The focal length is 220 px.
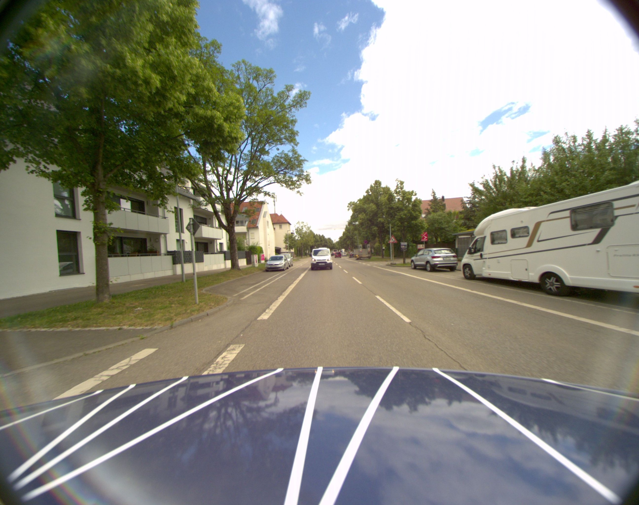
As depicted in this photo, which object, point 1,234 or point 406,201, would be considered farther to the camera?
point 406,201

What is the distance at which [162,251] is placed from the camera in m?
17.4

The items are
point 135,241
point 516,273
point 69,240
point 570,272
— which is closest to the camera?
point 570,272

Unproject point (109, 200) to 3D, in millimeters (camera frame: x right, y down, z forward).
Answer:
(-6325, -1616, 6715)

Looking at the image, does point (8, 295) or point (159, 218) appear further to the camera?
point (159, 218)

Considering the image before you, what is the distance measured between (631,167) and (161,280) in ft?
82.6

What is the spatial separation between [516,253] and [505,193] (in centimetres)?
1016

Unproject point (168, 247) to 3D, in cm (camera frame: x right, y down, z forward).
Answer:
(-1229, -63, 1815)

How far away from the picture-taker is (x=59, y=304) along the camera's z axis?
26.0ft

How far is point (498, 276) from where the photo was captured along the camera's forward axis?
8.71 metres

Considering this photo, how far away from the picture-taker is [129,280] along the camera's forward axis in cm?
1359

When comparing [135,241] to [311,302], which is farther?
[135,241]

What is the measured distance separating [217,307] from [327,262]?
1497 cm

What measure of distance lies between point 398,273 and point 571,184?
9.60 m

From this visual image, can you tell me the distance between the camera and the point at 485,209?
17736 millimetres

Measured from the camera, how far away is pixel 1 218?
8.76 m

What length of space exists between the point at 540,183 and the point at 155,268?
25254 mm

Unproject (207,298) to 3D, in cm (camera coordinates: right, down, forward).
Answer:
(-417, 160, 829)

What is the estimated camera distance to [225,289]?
11.1 meters

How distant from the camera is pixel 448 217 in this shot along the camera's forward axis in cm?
3081

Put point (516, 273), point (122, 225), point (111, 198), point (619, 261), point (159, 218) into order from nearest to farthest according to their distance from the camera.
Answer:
point (619, 261)
point (111, 198)
point (516, 273)
point (122, 225)
point (159, 218)

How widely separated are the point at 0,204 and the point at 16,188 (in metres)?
0.90

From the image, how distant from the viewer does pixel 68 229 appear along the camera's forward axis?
11.1 meters
